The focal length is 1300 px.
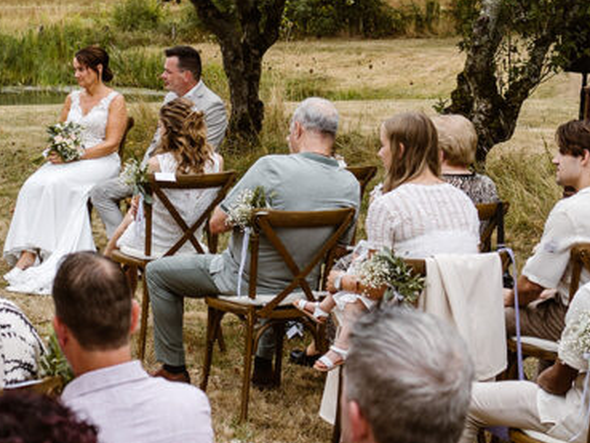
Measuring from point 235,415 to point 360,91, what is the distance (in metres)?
13.8

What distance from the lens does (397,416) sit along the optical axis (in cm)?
227

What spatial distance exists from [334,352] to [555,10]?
19.8 feet

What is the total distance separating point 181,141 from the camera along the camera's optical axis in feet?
22.6

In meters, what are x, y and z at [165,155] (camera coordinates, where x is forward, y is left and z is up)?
(6.97, 0.70, 0.35)

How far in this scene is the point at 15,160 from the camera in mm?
13392

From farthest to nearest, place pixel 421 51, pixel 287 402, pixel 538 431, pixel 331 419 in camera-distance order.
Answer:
pixel 421 51 > pixel 287 402 > pixel 331 419 > pixel 538 431

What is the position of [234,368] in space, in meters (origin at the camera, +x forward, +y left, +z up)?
(7.06, 0.33, -0.80)

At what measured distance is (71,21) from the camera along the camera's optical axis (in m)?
24.8

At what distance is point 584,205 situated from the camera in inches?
220

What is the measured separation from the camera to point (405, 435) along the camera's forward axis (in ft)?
7.43

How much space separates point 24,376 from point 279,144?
33.7 feet

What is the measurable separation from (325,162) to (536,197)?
4.93 m

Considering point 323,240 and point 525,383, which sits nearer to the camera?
point 525,383

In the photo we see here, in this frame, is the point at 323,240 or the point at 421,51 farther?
the point at 421,51

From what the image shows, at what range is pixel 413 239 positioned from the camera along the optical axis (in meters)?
5.41

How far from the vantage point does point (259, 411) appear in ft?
20.9

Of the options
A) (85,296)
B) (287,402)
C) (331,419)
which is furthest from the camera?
(287,402)

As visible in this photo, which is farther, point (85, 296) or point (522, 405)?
point (522, 405)

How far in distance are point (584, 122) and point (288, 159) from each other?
1.33 meters

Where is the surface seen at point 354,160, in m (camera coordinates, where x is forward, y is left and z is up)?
(13.12, -0.58, 0.61)

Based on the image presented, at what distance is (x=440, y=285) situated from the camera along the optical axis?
200 inches

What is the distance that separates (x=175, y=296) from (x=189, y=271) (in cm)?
21
